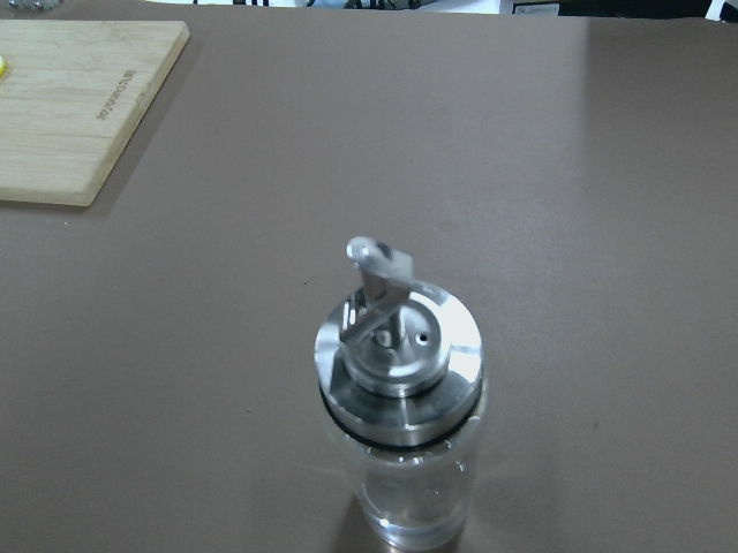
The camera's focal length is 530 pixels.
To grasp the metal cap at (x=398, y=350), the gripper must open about 5 centimetres.
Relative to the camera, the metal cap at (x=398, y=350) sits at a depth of 15 centimetres.
